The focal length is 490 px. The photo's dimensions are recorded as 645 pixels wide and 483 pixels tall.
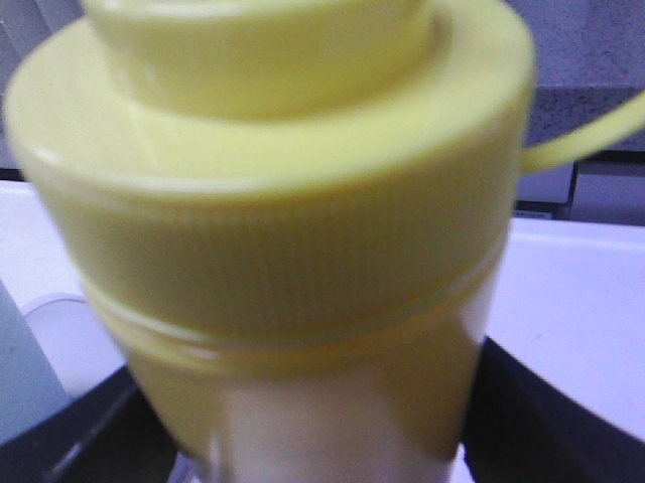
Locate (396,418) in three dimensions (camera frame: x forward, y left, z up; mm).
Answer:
(74, -11, -28)

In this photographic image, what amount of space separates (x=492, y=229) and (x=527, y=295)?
234 millimetres

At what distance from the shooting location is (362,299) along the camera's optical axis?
50mm

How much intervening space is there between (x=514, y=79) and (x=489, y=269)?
0.035 metres

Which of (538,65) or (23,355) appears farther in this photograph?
(538,65)

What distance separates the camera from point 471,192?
0.065 meters

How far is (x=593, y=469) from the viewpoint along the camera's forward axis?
5.7 centimetres

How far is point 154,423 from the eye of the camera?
75 mm

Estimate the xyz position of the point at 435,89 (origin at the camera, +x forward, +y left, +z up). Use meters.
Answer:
(0.068, -0.016, 0.019)

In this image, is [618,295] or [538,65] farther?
[538,65]

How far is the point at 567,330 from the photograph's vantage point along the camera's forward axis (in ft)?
0.865

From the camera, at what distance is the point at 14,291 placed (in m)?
0.372

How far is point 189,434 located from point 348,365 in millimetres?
35

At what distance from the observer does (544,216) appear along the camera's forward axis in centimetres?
34.3

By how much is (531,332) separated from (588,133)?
0.525 feet

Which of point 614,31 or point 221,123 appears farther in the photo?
point 614,31

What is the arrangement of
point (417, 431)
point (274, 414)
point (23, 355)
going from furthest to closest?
point (23, 355), point (417, 431), point (274, 414)

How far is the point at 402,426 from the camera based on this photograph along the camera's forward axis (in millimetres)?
74

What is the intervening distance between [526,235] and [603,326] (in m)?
0.080

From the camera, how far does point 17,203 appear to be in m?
0.482

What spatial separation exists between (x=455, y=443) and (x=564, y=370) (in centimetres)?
20.6

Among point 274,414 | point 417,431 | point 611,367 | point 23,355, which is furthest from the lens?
point 611,367

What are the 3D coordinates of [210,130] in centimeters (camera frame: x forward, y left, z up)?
(5.3, 1.2, 1.1)
